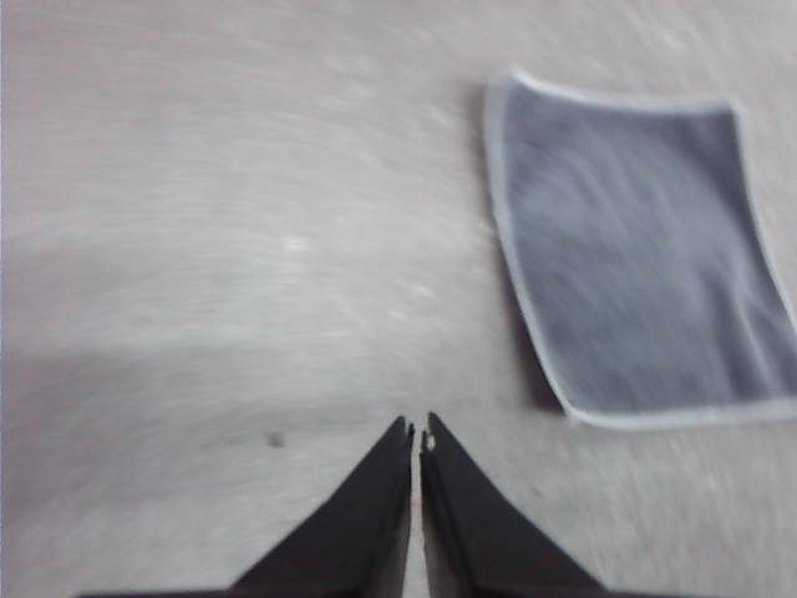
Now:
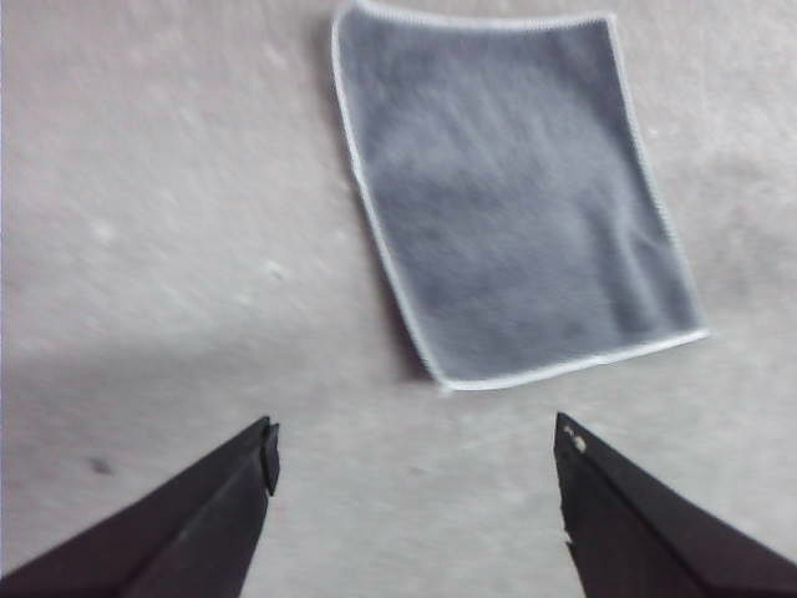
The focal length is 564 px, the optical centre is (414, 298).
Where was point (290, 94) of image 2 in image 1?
[447, 147]
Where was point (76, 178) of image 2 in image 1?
[276, 199]
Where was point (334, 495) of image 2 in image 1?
hidden
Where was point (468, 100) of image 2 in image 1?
[599, 165]
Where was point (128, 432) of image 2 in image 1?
[299, 414]
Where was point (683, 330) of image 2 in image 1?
[793, 398]
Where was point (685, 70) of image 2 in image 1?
out of view
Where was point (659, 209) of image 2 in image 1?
[776, 283]
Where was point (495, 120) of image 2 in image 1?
[622, 184]
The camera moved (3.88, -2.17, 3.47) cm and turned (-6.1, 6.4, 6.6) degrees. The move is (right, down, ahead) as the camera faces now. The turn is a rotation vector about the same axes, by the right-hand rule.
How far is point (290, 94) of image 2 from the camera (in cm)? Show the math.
Match in image 1: (447, 147)
Lens distortion: small
Without the rotation = (447, 147) rotated by (6.1, -6.4, -6.6) degrees = (362, 81)
Parallax in x = 362 - 290 = 72 px
Pixels from centre = 362 - 414 = -52 px
Depth = (focal length * move right - pixels from centre * move ahead) / parallax = (564 * 3.88 - (-52) * 3.47) / 72 = (2188.32 - (-180.44)) / 72 = 2368.76 / 72 = 32.9 cm
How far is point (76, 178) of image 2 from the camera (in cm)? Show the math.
Match in image 1: (276, 199)
Lens distortion: small
Without the rotation = (276, 199) rotated by (6.1, -6.4, -6.6) degrees = (188, 152)
Parallax in x = 188 - 76 = 112 px
Pixels from centre = 188 - 414 = -226 px
Depth = (focal length * move right - pixels from centre * move ahead) / parallax = (564 * 3.88 - (-226) * 3.47) / 112 = (2188.32 - (-784.22)) / 112 = 2972.54 / 112 = 26.5 cm
